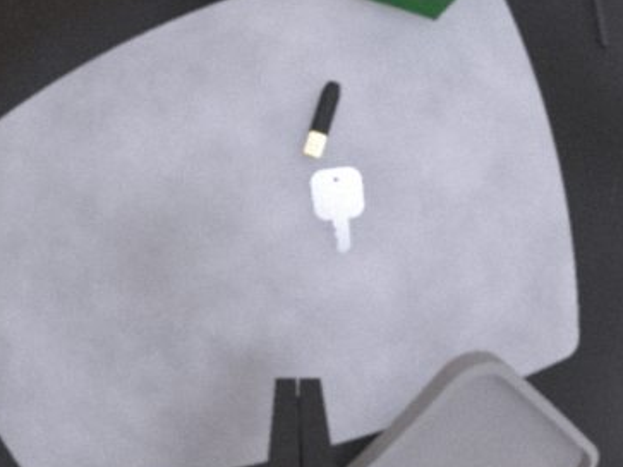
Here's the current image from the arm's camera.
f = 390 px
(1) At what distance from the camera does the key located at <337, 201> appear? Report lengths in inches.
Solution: 8.4in from the camera.
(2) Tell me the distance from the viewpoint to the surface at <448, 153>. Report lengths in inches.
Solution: It's about 8.5in away.
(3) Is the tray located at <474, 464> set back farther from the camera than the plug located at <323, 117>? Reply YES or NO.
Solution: YES
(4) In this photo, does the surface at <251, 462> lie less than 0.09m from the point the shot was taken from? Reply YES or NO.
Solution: NO
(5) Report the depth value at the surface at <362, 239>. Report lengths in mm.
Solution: Its depth is about 219mm.
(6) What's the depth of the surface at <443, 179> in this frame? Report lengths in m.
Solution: I'd say 0.217m.
